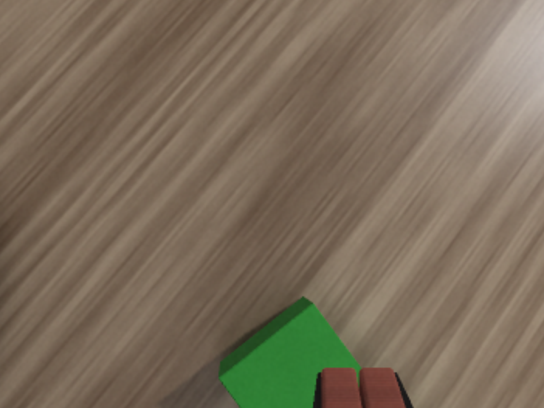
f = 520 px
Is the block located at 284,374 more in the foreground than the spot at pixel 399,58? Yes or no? Yes
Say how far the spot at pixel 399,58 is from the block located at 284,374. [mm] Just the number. 146
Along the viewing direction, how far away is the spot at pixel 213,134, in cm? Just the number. 22.5
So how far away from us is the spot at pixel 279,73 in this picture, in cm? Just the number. 22.9
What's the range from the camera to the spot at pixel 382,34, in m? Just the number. 0.234
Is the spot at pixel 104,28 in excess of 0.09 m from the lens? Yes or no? Yes
